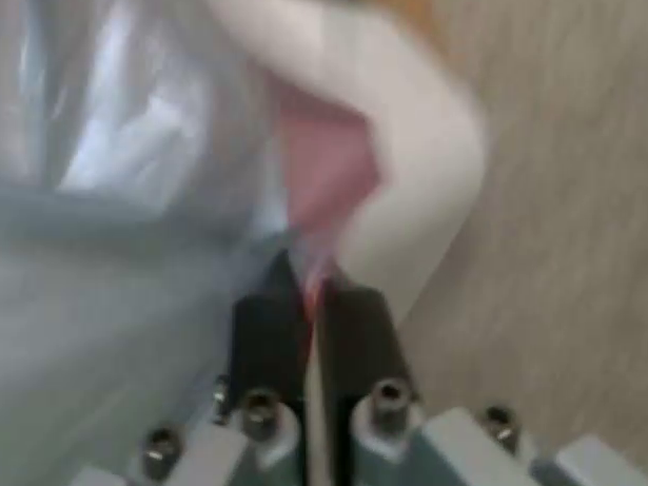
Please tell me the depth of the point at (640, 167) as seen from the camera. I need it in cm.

37.6

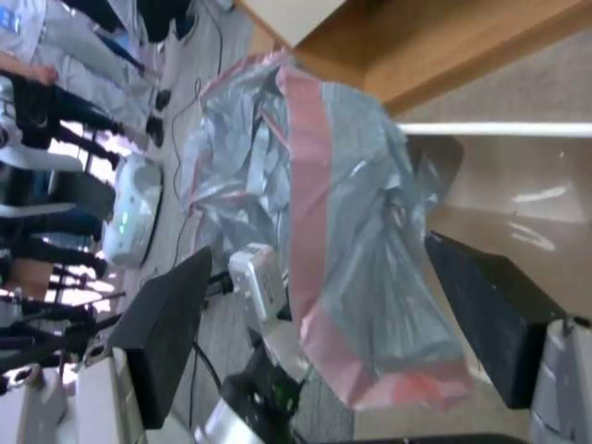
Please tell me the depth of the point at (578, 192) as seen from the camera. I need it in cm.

42.1

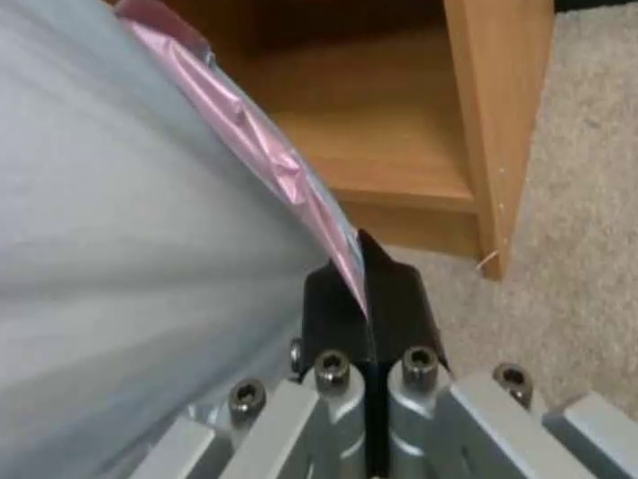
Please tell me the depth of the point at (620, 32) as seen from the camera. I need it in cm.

47.5

